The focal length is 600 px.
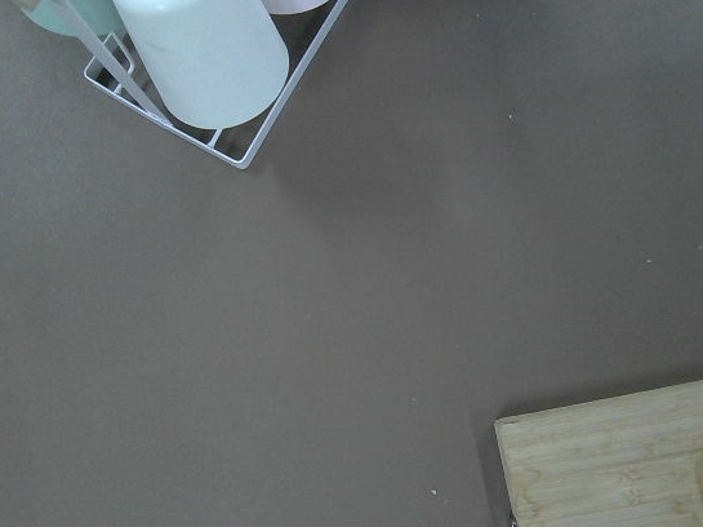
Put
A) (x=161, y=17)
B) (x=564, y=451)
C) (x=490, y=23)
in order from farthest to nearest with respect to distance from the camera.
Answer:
(x=490, y=23) > (x=564, y=451) > (x=161, y=17)

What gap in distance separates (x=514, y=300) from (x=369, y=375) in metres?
0.11

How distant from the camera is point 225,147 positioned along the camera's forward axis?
415 millimetres

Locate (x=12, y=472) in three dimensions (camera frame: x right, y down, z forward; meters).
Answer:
(-0.224, 0.138, 0.390)

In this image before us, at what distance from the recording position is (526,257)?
1.313 ft

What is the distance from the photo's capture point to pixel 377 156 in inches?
16.26

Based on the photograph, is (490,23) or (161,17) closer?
(161,17)

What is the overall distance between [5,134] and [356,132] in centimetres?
24.9

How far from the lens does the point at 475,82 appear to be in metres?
0.42

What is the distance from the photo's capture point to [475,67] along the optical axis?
42.0 cm

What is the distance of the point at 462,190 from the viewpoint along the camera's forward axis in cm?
40.8

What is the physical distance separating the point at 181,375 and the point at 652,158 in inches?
13.66

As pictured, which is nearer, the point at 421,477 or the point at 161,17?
the point at 161,17

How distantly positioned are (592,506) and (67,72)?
0.45 metres

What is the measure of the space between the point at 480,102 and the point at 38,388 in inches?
14.03

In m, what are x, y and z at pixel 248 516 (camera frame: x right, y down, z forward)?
(-0.066, 0.162, 0.381)

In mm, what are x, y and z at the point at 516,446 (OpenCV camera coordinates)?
(101, 112, 368)

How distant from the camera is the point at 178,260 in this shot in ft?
1.33

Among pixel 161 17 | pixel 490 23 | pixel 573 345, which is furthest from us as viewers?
pixel 490 23

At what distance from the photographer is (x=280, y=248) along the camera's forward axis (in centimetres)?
40.6

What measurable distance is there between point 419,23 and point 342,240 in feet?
0.54

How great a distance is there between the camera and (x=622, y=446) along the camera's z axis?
366 mm
